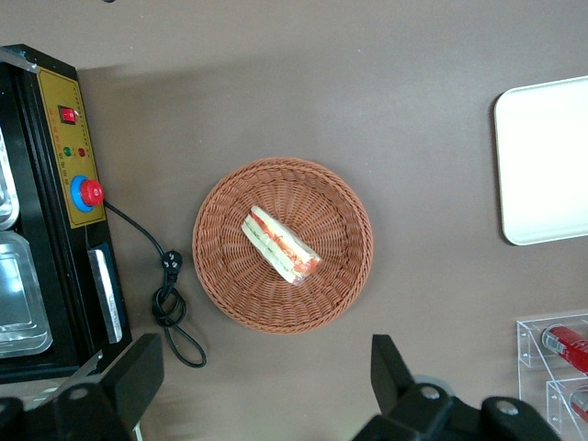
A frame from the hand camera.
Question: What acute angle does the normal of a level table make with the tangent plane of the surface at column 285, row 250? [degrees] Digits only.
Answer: 47

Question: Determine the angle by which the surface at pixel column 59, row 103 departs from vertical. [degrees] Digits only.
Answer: 3

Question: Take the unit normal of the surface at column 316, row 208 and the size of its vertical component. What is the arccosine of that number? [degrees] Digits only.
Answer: 1

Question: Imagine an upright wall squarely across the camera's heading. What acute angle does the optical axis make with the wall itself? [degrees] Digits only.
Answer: 8

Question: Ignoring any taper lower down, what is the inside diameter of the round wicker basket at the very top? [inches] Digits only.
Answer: 11

